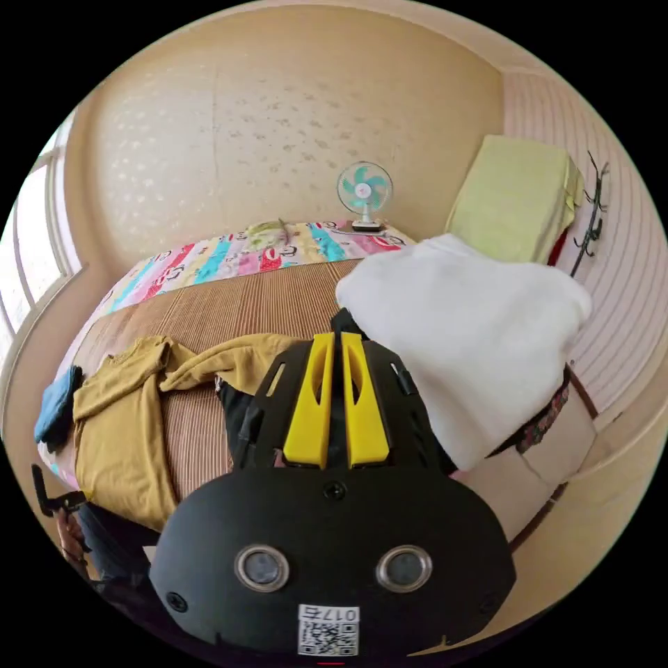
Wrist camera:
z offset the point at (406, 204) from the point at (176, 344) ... 0.756 m
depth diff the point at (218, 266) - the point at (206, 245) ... -0.243 m
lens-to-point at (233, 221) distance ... 1.110 m
